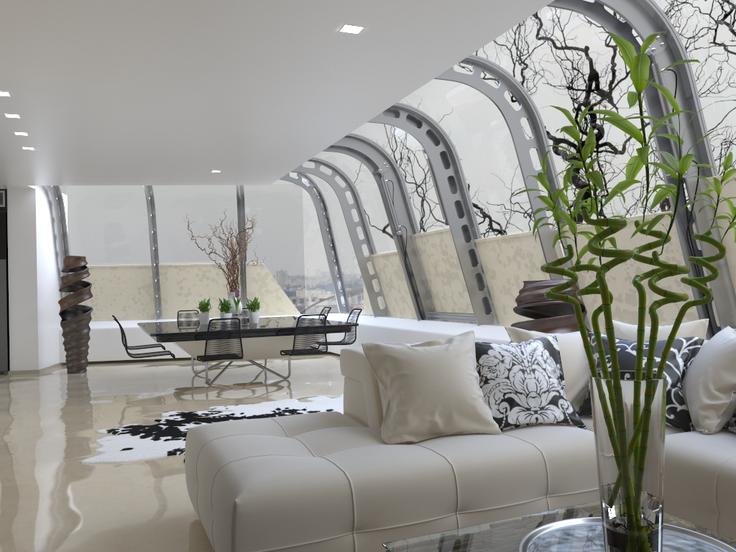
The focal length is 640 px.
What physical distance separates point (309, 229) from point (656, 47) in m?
8.00

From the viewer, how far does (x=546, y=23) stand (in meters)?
4.96

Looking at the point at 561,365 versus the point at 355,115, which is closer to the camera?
the point at 561,365

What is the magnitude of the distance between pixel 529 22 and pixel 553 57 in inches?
19.0

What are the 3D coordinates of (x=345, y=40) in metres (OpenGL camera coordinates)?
(-0.16, 1.61, -4.37)

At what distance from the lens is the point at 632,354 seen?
11.0 feet

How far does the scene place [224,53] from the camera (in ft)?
14.9

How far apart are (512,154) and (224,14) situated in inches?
138

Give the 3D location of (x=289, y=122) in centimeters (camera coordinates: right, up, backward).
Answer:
(-80, 156, -647)

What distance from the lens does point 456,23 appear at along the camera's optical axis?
13.5 feet

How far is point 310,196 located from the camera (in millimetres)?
11281

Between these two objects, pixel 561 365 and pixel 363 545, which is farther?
pixel 561 365

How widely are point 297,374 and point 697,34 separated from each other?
6.53 meters

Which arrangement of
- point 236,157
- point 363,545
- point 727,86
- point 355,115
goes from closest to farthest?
point 363,545 < point 727,86 < point 355,115 < point 236,157

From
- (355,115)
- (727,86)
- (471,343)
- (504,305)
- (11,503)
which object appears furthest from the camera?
(504,305)

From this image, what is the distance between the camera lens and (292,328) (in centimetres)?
764

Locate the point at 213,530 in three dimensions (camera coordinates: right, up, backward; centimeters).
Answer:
(-65, -106, -266)

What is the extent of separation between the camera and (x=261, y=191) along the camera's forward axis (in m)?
11.4

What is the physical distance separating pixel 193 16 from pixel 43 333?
7972 millimetres

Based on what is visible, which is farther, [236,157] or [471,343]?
[236,157]

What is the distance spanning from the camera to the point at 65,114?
5.97 m

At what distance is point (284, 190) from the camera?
11.4 meters

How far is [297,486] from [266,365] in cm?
752
